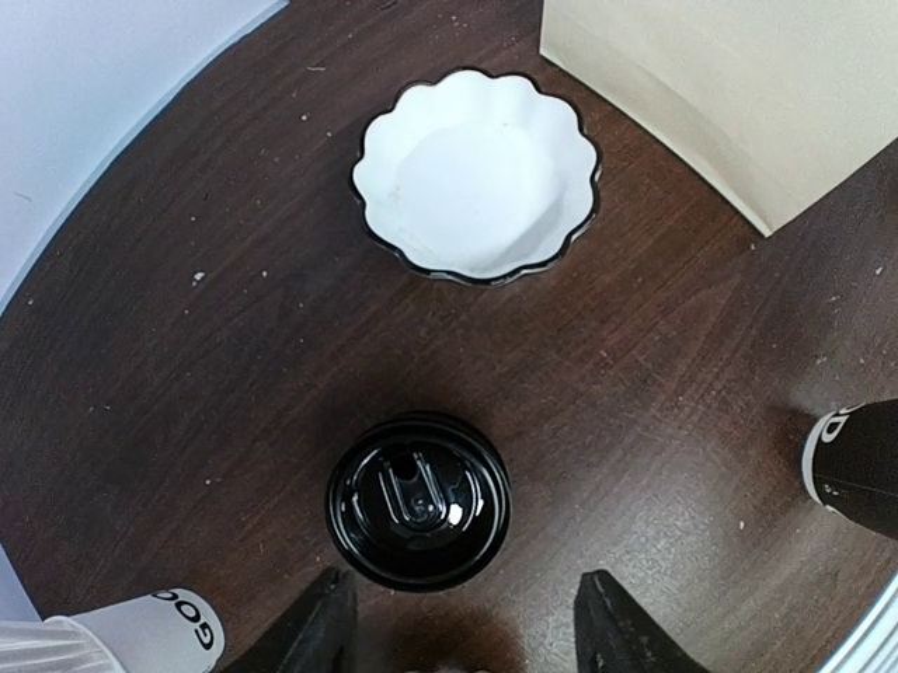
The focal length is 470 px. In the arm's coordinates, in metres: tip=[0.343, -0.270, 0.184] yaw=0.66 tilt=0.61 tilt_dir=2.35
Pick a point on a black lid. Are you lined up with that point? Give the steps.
Black lid: at (418, 494)
Going straight down, the gripper lands at: (487, 506)
Offset right in the image ≈ -0.034 m
Offset up in the image ≈ 0.005 m
Image right, in the arm's axes = (cos(yaw), sin(yaw)) = (cos(0.66), sin(0.66)) = (0.790, 0.613)
Image up, in the arm's axes = (-sin(yaw), cos(yaw)) = (-0.613, 0.790)
Move = offset right × image right + offset up × image up = -0.034 × (0.790, 0.613) + 0.005 × (-0.613, 0.790) = (-0.030, -0.017) m
Goal = tip + move = (0.343, -0.270) + (-0.030, -0.017) = (0.313, -0.287) m
Distance to move = √((-0.030)² + (-0.017)²) = 0.034 m
Lined up (within 0.02 m)? 0.034 ≥ 0.02, so no
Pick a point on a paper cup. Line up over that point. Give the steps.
Paper cup: at (170, 631)
Going straight down, the gripper lands at: (487, 506)
Offset right in the image ≈ -0.187 m
Offset up in the image ≈ -0.094 m
Image right, in the arm's axes = (cos(yaw), sin(yaw)) = (cos(0.66), sin(0.66)) = (0.790, 0.613)
Image up, in the arm's axes = (-sin(yaw), cos(yaw)) = (-0.613, 0.790)
Move = offset right × image right + offset up × image up = -0.187 × (0.790, 0.613) + (-0.094) × (-0.613, 0.790) = (-0.090, -0.189) m
Goal = tip + move = (0.343, -0.270) + (-0.090, -0.189) = (0.253, -0.459) m
Distance to move = √((-0.090)² + (-0.189)²) = 0.209 m
Lined up before moving (within 0.02 m)? 0.209 ≥ 0.02, so no
